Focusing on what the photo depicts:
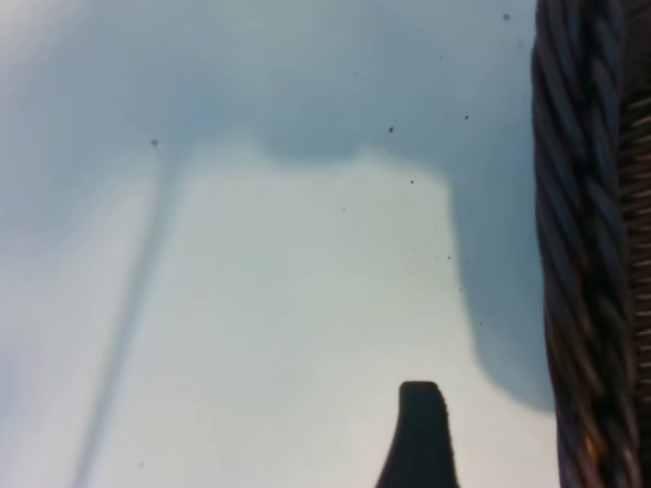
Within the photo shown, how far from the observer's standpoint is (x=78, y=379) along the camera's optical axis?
22.7 centimetres

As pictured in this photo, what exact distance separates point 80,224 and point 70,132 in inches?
1.35

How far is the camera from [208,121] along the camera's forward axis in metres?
0.21

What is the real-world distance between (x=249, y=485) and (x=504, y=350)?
0.362 ft

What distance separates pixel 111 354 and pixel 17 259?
0.166 ft

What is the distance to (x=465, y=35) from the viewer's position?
0.653ft

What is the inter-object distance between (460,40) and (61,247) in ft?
0.54

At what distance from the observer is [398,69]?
0.20m

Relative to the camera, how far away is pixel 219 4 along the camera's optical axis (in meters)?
0.20

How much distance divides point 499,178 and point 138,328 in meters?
0.15

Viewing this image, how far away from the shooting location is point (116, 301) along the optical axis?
0.725 feet

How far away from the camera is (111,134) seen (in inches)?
8.42

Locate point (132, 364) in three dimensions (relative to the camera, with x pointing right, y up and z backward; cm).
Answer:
(-7.4, -4.6, -22.4)

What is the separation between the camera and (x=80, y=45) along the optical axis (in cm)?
21.0

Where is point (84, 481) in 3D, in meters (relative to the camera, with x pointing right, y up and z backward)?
(-0.094, -0.093, -0.232)

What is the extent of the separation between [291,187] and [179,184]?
0.04 metres

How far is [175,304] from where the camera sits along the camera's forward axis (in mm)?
219

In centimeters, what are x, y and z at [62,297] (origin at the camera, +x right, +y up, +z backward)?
(-10.0, -2.0, -22.3)
